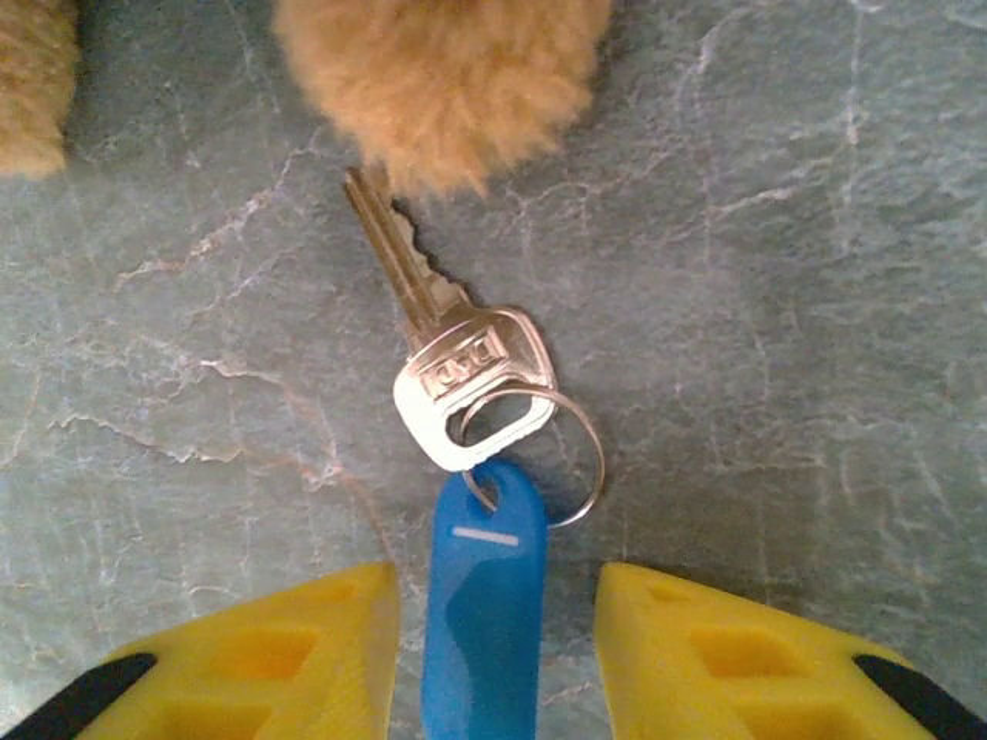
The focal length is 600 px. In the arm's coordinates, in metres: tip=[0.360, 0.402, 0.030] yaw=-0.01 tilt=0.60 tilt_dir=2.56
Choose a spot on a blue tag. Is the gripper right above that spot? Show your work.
Blue tag: pixel (488, 554)
Spot straight below the gripper: (502, 591)
Offset right in the picture ≈ -0.002 m
Offset up in the picture ≈ 0.006 m
Picture right, in the arm's axes = (cos(yaw), sin(yaw)) = (cos(-0.01), sin(-0.01)) = (1.000, -0.010)
Picture up, in the arm's axes = (-sin(yaw), cos(yaw)) = (0.010, 1.000)
Move = offset right × picture right + offset up × picture up = -0.002 × (1.000, -0.010) + 0.006 × (0.010, 1.000) = (-0.002, 0.006) m
New position = tip + move = (0.360, 0.402) + (-0.002, 0.006) = (0.358, 0.408) m
Distance to move = √((-0.002)² + 0.006²) = 0.006 m
Lined up (within 0.02 m)? 0.006 < 0.02, so yes
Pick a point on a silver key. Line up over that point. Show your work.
Silver key: pixel (468, 350)
Spot straight below the gripper: (502, 591)
Offset right in the picture ≈ -0.006 m
Offset up in the picture ≈ 0.038 m
Picture right, in the arm's axes = (cos(yaw), sin(yaw)) = (cos(-0.01), sin(-0.01)) = (1.000, -0.010)
Picture up, in the arm's axes = (-sin(yaw), cos(yaw)) = (0.010, 1.000)
Move = offset right × picture right + offset up × picture up = -0.006 × (1.000, -0.010) + 0.038 × (0.010, 1.000) = (-0.006, 0.038) m
New position = tip + move = (0.360, 0.402) + (-0.006, 0.038) = (0.354, 0.440) m
Distance to move = √((-0.006)² + 0.038²) = 0.038 m
Lined up already (within 0.02 m)? 0.038 ≥ 0.02, so no
